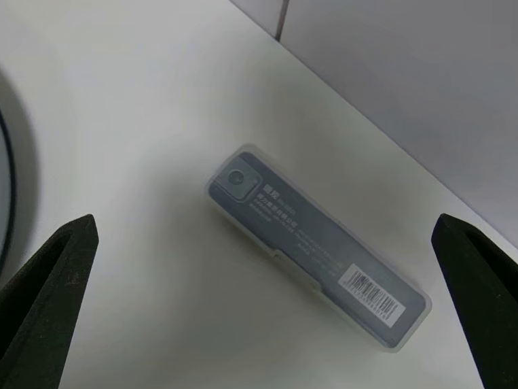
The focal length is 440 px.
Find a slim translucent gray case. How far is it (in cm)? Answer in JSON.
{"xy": [317, 250], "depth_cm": 21.6}
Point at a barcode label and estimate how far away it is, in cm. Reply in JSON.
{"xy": [356, 281], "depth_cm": 21.3}
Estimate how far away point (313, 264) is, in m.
0.215
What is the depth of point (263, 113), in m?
0.265
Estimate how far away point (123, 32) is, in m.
0.271
